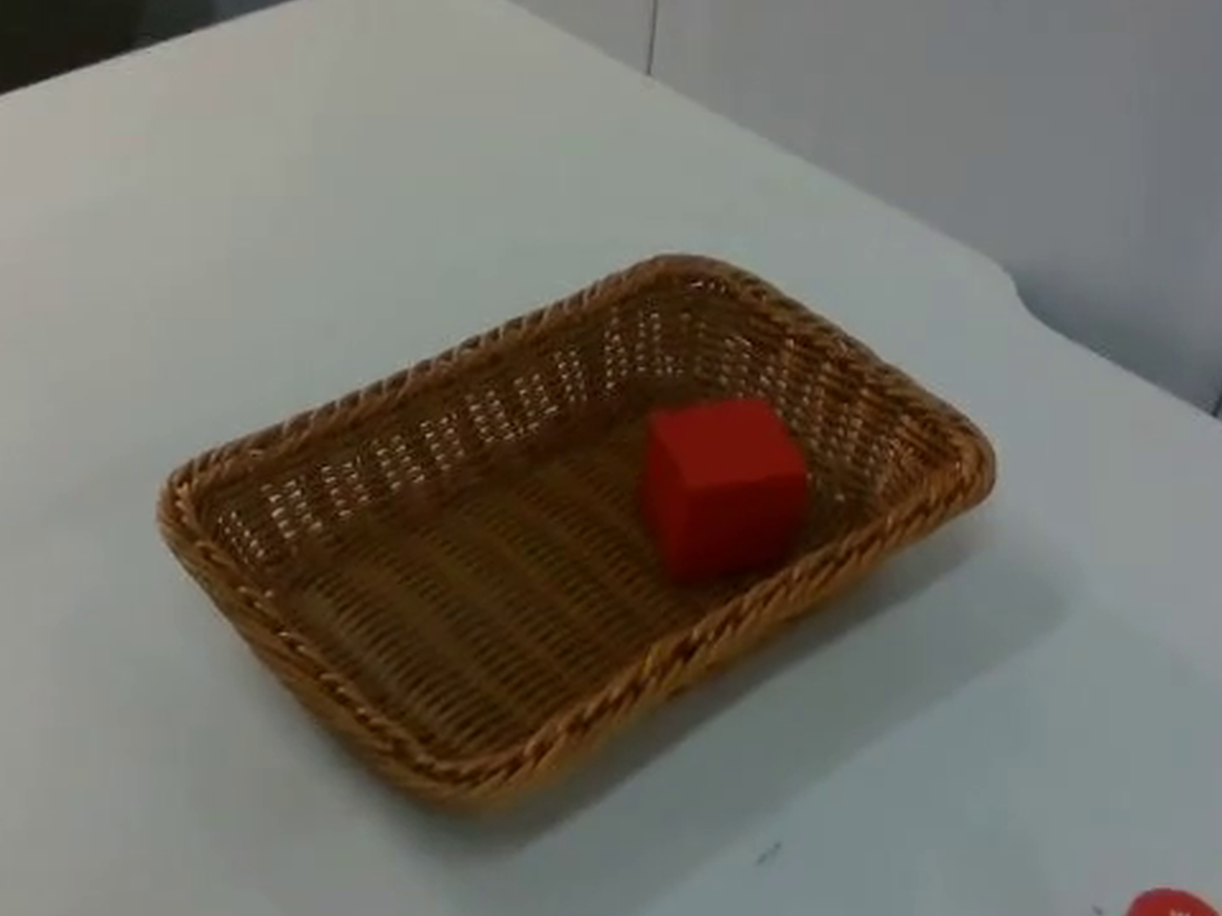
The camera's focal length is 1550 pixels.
[INFO] breadth of the cube at (x=723, y=486): 7 cm
[INFO] Euclidean the basket at (x=343, y=593)–the cube at (x=723, y=486): 16 cm
